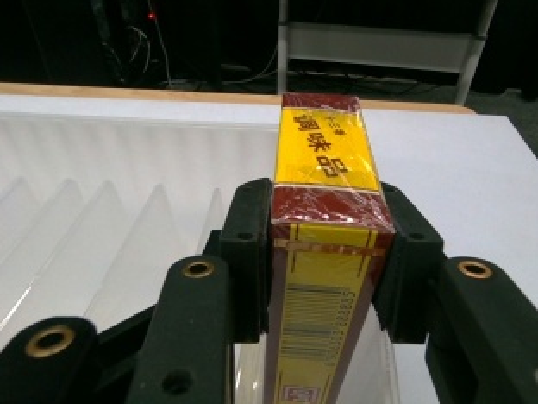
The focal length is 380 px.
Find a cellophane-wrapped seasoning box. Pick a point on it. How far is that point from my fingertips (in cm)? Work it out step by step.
Where the fingertips would meet: pixel (311, 218), depth ≈ 11.2 cm
Cellophane-wrapped seasoning box: pixel (331, 230), depth ≈ 7.7 cm
Forward = object depth - fingertip depth = 7.7 - 11.2 = -3.5 cm
Right of the fingertips ≈ 0.1 cm
Down from the fingertips ≈ 0.0 cm
Total distance = √(forward² + right² + down²) = √((-3.5)² + 0.1² + 0.0²) = 3.5 cm
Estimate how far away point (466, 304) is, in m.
0.061
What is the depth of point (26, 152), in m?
0.183
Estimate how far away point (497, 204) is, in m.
0.261
